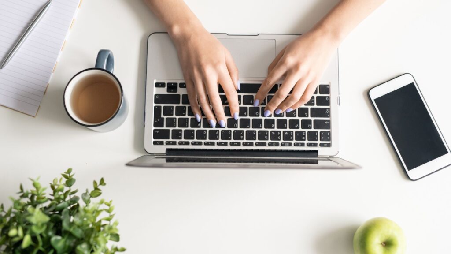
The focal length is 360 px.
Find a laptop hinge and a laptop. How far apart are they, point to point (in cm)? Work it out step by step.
Laptop hinge: pixel (242, 152), depth: about 56.4 cm
Laptop: pixel (251, 126), depth: about 56.8 cm
Offset across the image: about 4.3 cm
Depth offset = 56.8 - 56.4 = 0.4 cm
Straight-line distance = sqrt(offset across the image^2 + depth offset^2) = sqrt(4.3^2 + 0.4^2) = 4.3 cm
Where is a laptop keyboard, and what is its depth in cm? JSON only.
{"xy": [247, 124], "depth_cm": 56.8}
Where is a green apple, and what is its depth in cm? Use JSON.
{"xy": [379, 237], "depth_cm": 53.2}
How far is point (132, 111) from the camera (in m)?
0.587
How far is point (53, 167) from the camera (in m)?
0.578
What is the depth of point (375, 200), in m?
0.579
